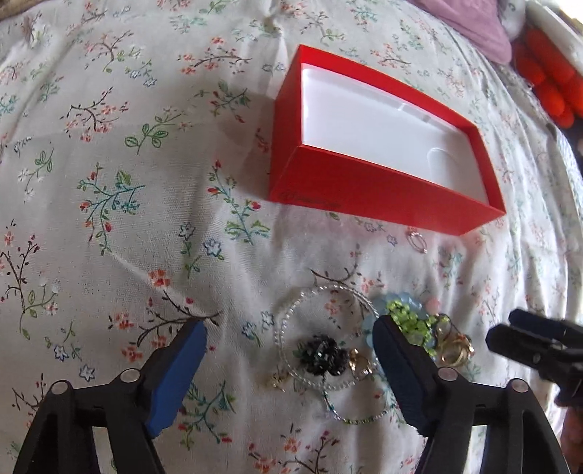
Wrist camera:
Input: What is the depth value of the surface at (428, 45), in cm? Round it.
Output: 28 centimetres
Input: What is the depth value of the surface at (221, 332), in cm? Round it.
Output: 13 centimetres
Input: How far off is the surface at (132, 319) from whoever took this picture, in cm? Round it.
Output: 12 centimetres
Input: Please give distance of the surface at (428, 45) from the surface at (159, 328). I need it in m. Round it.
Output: 0.46 metres
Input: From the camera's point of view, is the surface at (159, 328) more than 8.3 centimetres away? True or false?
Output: true
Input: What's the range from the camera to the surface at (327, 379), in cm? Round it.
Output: 14 centimetres
